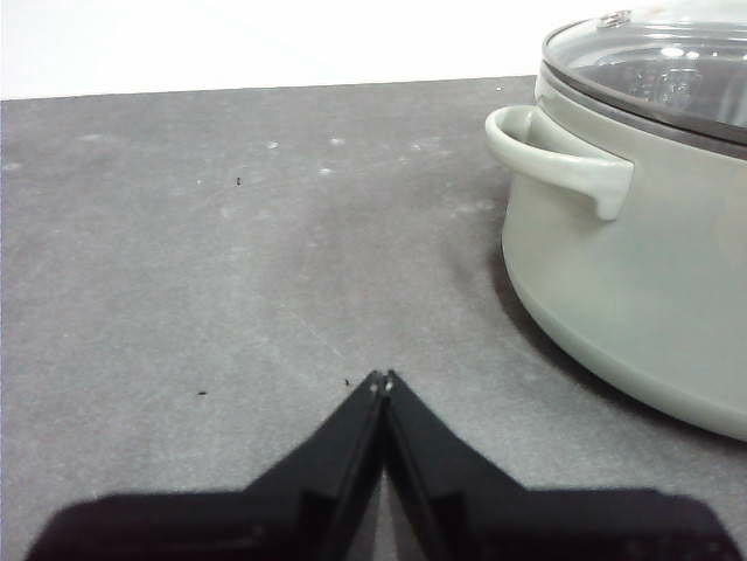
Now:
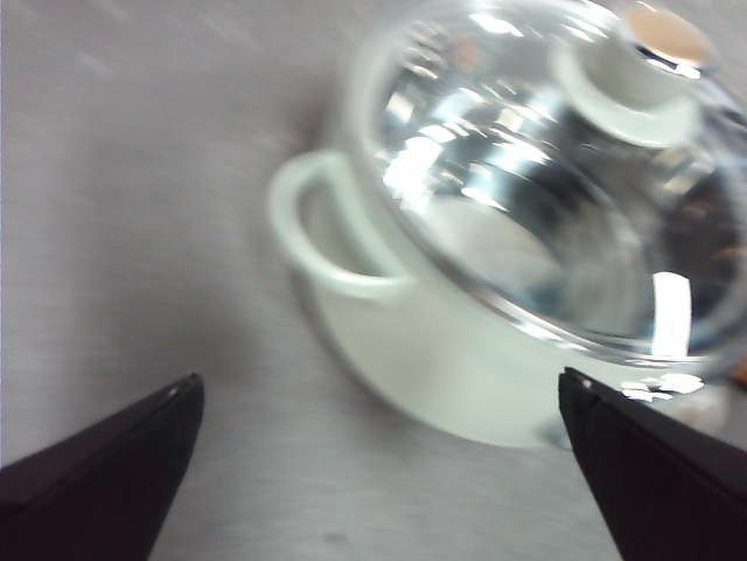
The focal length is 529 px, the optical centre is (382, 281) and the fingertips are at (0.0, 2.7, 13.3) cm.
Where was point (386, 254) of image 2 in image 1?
[602, 154]
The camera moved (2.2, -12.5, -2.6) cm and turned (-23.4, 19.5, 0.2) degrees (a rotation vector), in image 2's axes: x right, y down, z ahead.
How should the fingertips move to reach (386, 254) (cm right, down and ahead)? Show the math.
Same point in image 1: (602, 154)
Lens distortion: small
With the camera's turn undone = (602, 154) rotated by (23.4, -19.5, -0.2) degrees = (430, -93)
Disparity in y = -93 - 254 = -347 px
Pixels from centre = -93 - 281 = -374 px
Depth = (focal length × move down - pixels from centre × move ahead) / disparity = (529 × (-12.5) - (-374) × (-2.6)) / (-347) = (-6612.5 - 972.4) / (-347) = -7584.9 / (-347) = 21.9 cm
Right of the camera = (x - centre x) × depth / focal length = (386 - 382) × 21.9 / 529 = 0.2 cm
Down from the camera = (y - centre y) × depth / focal length = (254 - 281) × 21.9 / 529 = -1.1 cm
From the fingertips = (right, down, depth) - fingertips = (0.2, -1.1, 21.9) - (0.0, 2.7, 13.3) = (0.2, -3.8, 8.6) cm
Would the fingertips close on that exact spot? no
